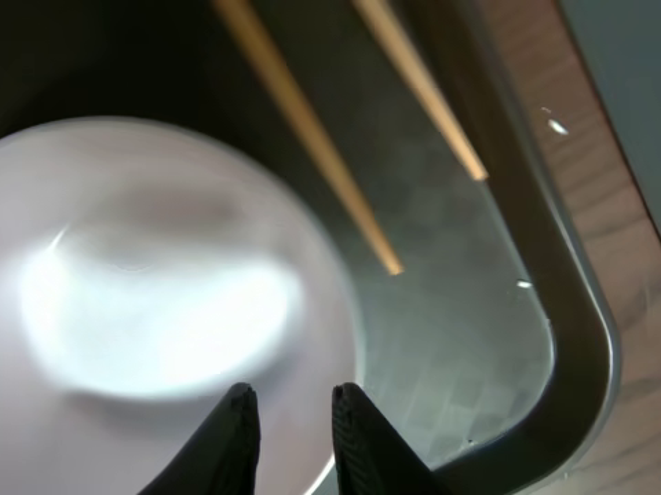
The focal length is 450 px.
fingers to the white bowl at pixel x=110, y=279 how far
Give it in inches. A rough figure will do. Answer in JSON. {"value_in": 3}
